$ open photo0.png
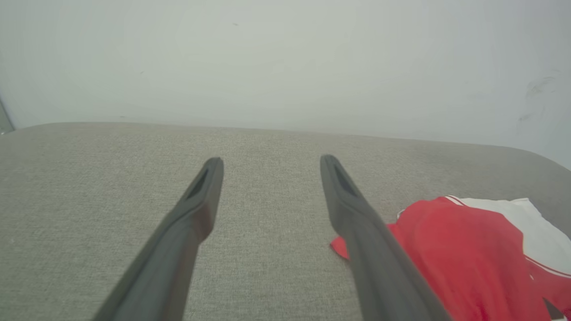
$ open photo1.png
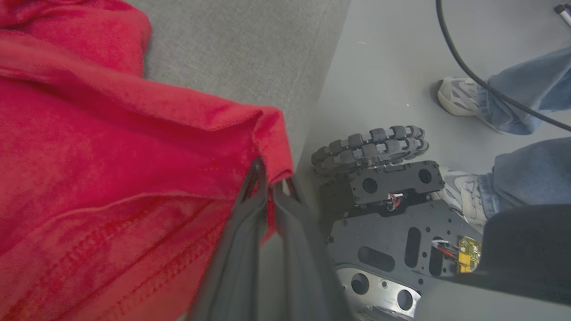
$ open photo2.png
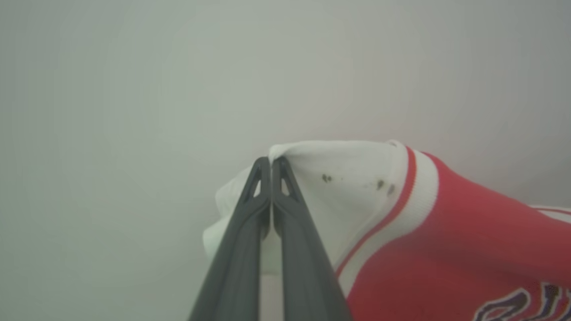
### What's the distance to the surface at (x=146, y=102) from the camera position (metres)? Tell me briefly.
The depth of the surface at (x=146, y=102) is 0.165 m.

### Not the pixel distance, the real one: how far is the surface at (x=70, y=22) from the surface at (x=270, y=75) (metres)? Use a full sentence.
In the real scene, the surface at (x=70, y=22) and the surface at (x=270, y=75) are separated by 0.141 m, point to point.

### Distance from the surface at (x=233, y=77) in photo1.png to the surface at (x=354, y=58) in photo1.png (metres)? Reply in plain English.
Straight-line distance, the surface at (x=354, y=58) in photo1.png to the surface at (x=233, y=77) in photo1.png: 0.540 m.

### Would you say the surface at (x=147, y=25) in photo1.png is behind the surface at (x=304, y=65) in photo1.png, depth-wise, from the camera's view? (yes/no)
no

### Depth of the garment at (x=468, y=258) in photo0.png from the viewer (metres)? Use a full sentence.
The range from the camera to the garment at (x=468, y=258) in photo0.png is 0.195 m.

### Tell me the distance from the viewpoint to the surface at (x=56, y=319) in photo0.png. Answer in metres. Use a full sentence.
The distance from the camera to the surface at (x=56, y=319) in photo0.png is 0.167 m.

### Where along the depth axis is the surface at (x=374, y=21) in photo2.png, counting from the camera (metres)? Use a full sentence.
The surface at (x=374, y=21) in photo2.png has a depth from the camera of 0.168 m.

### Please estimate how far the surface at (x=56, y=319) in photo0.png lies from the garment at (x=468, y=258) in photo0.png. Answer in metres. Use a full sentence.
The distance separating the surface at (x=56, y=319) in photo0.png and the garment at (x=468, y=258) in photo0.png is roughly 0.313 m.

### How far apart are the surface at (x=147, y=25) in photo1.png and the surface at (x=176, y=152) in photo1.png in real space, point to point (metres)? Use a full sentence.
The surface at (x=176, y=152) in photo1.png lies at a distance from the surface at (x=147, y=25) in photo1.png of about 0.084 m.

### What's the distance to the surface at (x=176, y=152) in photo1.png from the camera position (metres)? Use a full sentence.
The distance between the lens and the surface at (x=176, y=152) in photo1.png is 0.139 m.

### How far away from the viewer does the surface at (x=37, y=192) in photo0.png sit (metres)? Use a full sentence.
The distance from the camera to the surface at (x=37, y=192) in photo0.png is 0.256 m.

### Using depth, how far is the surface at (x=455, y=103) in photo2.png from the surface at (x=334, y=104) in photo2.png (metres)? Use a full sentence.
distance from the surface at (x=455, y=103) in photo2.png to the surface at (x=334, y=104) in photo2.png is roughly 0.098 m

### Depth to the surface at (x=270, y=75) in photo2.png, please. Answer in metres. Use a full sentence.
The camera sees the surface at (x=270, y=75) in photo2.png at a depth of 0.169 m.

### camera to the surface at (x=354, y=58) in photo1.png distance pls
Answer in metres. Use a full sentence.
The surface at (x=354, y=58) in photo1.png is at a depth of 0.620 m.

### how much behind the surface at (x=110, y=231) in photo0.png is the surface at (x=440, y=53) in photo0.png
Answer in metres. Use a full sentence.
The offset in depth of the surface at (x=440, y=53) in photo0.png relative to the surface at (x=110, y=231) in photo0.png is 0.341 m.

